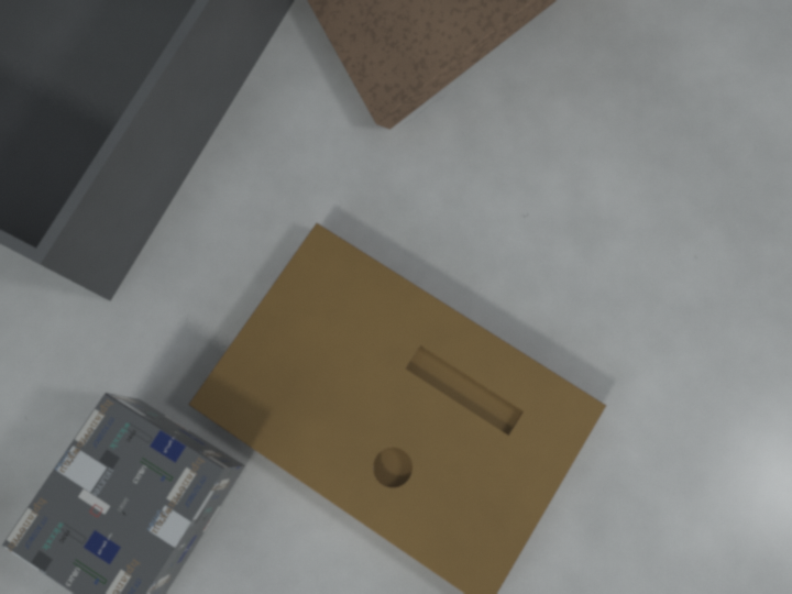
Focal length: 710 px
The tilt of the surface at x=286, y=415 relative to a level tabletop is 0 degrees.
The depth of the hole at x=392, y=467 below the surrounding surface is 0.7 centimetres.
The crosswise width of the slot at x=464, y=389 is 1.6 centimetres.
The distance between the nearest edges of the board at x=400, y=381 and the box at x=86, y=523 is 1.1 centimetres.
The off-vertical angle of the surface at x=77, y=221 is 0 degrees.
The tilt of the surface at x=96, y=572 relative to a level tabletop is 0 degrees.
